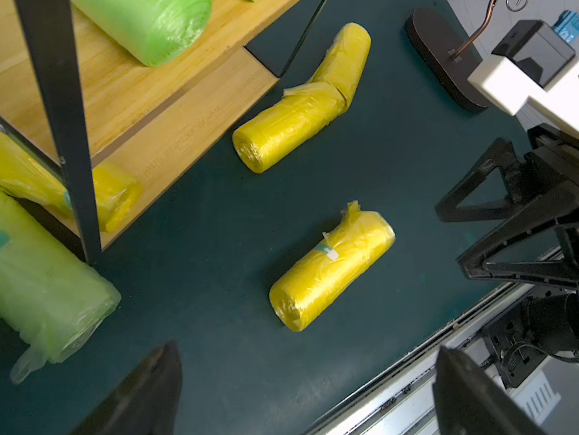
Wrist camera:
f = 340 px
A laser rangefinder at the camera fires one pulse that strikes both the yellow roll at column 350, row 249 and the lime green roll at column 33, row 284. Does the reflection off the yellow roll at column 350, row 249 come back later? Answer in JSON.
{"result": "yes"}

Suppose the lime green roll at column 33, row 284 and the yellow roll at column 350, row 249 swapped positions. From the camera's view, which side of the lime green roll at column 33, row 284 would the yellow roll at column 350, row 249 sit on, left or right? Answer in JSON.
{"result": "left"}

Making a two-panel strip of the lime green roll at column 33, row 284 and the yellow roll at column 350, row 249 arranged as they are in the photo, which panel goes on the left, the yellow roll at column 350, row 249 or the lime green roll at column 33, row 284? Answer in JSON.
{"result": "the lime green roll"}

When painting this scene from back to front, would the lime green roll at column 33, row 284 be painted after the yellow roll at column 350, row 249? Answer in JSON.
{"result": "yes"}

